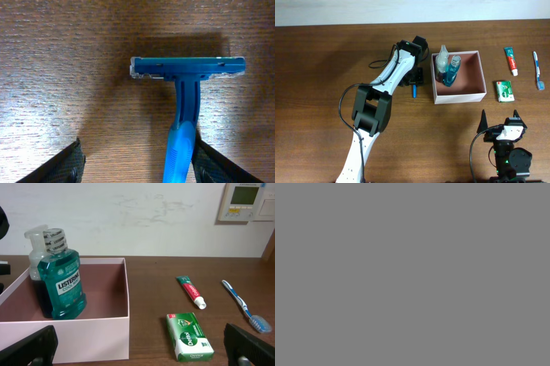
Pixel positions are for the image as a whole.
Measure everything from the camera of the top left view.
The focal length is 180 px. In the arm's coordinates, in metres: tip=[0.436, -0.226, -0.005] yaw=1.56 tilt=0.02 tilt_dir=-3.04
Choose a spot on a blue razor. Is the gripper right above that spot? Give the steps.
Blue razor: at (182, 114)
Going straight down, the gripper lands at: (137, 147)
Gap right in the image: about 0.018 m
Gap up in the image: about 0.033 m
Image right, in the arm's axes = (cos(yaw), sin(yaw)) = (cos(1.56), sin(1.56)) = (0.011, 1.000)
Image up, in the arm's axes = (-sin(yaw), cos(yaw)) = (-1.000, 0.011)
Move = gap right * image right + gap up * image up = 0.018 * (0.011, 1.000) + 0.033 * (-1.000, 0.011) = (-0.033, 0.018) m
New position = tip + move = (0.436, -0.226) + (-0.033, 0.018) = (0.403, -0.208) m
Distance to move = sqrt((-0.033)^2 + 0.018^2) = 0.038 m
Lined up (within 0.02 m)? 0.038 >= 0.02, so no
